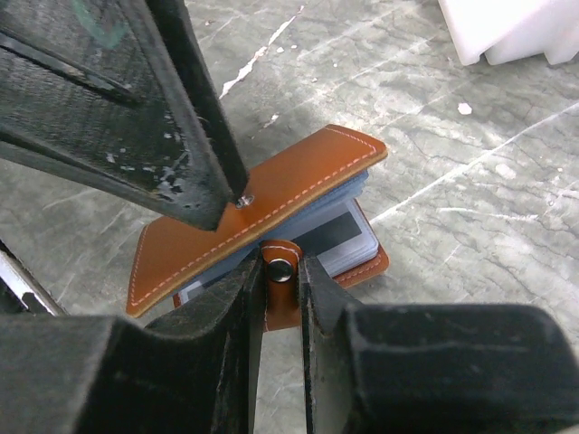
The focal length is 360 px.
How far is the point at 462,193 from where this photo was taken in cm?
17.9

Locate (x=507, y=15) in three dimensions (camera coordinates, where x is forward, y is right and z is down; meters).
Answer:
(0.148, 0.089, -0.084)

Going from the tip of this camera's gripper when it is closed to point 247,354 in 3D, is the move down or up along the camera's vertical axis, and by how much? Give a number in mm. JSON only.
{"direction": "down", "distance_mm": 28}

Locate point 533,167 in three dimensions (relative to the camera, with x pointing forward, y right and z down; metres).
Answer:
(0.178, 0.120, -0.024)

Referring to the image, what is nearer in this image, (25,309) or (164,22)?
(164,22)

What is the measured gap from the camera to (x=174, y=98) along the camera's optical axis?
86 millimetres

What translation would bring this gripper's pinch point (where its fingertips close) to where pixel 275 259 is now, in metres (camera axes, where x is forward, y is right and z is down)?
(-0.016, -0.005, 0.000)

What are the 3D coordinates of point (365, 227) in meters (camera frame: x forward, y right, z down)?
(0.159, 0.031, 0.006)

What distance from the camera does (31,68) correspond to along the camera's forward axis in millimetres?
81

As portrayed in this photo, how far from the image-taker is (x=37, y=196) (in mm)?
213

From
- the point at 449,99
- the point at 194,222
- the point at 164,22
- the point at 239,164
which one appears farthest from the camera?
the point at 449,99

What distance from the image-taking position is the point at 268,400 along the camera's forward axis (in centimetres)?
16.8

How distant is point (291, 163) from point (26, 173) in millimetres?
181

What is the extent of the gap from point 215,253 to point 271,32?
0.529 feet

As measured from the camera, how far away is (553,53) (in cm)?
18.4

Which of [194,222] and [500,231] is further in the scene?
[500,231]

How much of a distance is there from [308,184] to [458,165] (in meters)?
0.100

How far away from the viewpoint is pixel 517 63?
7.58 inches

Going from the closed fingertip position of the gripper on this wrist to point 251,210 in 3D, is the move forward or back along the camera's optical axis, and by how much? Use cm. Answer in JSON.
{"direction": "back", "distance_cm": 2.1}

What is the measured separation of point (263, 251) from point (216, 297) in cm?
4.4

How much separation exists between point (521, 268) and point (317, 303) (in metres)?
0.128

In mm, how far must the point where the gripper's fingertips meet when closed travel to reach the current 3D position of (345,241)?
25

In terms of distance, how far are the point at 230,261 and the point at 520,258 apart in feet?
0.446

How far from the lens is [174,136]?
0.291 ft

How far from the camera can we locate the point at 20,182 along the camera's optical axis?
217 millimetres

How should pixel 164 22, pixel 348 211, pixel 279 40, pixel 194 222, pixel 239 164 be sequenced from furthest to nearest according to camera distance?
pixel 279 40 → pixel 348 211 → pixel 239 164 → pixel 164 22 → pixel 194 222

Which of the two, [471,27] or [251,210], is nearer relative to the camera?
[251,210]
